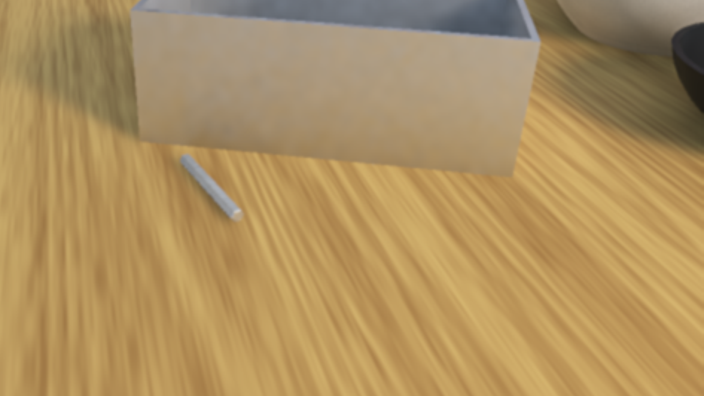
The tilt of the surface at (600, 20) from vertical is 35 deg.
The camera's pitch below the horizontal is 32 deg.
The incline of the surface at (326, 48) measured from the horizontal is 90 deg.
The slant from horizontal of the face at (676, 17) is 66 deg.
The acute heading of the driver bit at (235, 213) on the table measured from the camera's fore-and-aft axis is 37 deg.
